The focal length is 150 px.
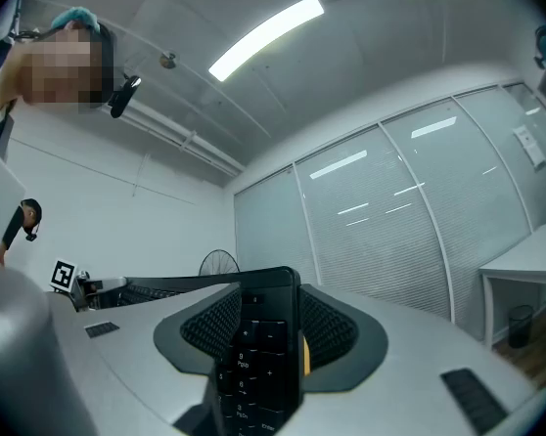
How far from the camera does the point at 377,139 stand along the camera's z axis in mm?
635

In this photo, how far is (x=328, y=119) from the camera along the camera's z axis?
1319 mm

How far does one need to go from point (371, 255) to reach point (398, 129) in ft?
2.226

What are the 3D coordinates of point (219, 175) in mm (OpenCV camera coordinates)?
(-746, -588, 1943)

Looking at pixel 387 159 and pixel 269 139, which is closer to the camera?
pixel 387 159

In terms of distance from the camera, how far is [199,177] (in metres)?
1.696

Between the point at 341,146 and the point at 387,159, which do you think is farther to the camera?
the point at 341,146

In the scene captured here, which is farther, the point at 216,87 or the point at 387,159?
the point at 216,87

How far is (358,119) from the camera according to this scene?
1109mm

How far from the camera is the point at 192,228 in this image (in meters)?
1.451

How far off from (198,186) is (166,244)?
2.565 feet

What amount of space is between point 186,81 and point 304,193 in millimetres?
1936

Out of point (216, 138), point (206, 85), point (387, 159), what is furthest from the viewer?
point (216, 138)

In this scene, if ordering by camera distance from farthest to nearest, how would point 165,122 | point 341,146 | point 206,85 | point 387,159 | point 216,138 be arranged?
point 216,138 → point 206,85 → point 165,122 → point 341,146 → point 387,159

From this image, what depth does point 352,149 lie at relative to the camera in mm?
724

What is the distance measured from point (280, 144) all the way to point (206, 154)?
35.77 inches

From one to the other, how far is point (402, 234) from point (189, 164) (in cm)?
209.7

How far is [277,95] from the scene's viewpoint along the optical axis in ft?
5.089

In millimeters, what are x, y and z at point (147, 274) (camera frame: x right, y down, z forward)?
(-1083, 503, 1021)

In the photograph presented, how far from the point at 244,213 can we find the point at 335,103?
155.7 centimetres

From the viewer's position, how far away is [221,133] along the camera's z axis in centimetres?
202.2

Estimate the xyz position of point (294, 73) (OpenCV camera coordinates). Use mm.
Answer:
(254, -1733, 1313)

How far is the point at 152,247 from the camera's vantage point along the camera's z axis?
1099 millimetres
